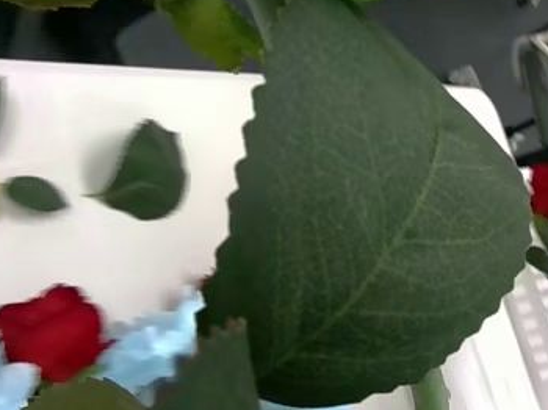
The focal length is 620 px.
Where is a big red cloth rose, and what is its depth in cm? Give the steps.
Pixel: (60, 332)
Edges: (17, 362), (83, 296)
Size in the image = sqrt((83 - 17)^2 + (362 - 296)^2) = 93 px
Physical size ≈ 5.7 cm
Distance = focal length * physical size / size in the image = 620 * 5.7 / 93 = 38.0 cm
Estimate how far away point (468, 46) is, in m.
2.728
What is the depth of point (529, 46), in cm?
205.2
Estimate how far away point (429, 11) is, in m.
2.580
